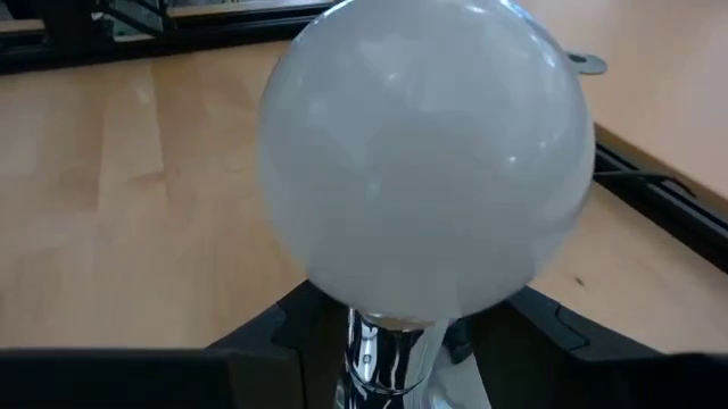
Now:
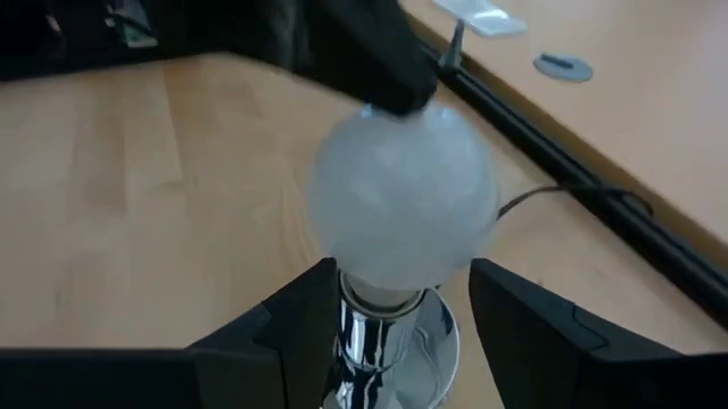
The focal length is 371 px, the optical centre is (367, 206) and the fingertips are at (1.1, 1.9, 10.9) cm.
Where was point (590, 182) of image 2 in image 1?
[626, 168]
